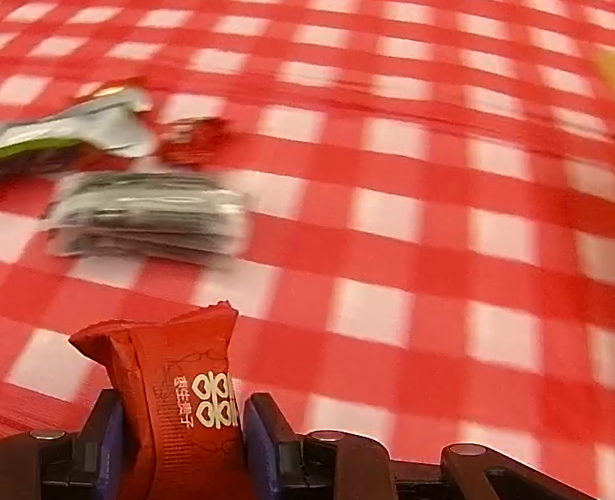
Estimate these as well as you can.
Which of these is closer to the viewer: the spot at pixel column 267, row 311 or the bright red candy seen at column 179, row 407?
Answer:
That's the bright red candy seen at column 179, row 407.
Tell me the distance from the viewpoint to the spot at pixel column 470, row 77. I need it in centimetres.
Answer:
It's roughly 37.2 centimetres from the lens.
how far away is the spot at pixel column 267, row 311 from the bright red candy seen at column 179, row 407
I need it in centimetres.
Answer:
Somewhere around 11.8 centimetres.
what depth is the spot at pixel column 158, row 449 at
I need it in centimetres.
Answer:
Roughly 12.2 centimetres from the viewpoint.
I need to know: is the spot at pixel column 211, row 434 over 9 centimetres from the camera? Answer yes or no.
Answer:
yes
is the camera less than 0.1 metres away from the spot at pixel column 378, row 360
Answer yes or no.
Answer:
no
